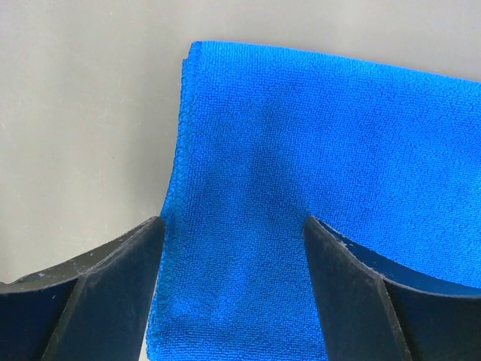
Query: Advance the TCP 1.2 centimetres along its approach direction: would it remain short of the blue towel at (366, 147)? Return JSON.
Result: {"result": true}
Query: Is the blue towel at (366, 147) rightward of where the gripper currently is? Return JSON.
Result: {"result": true}
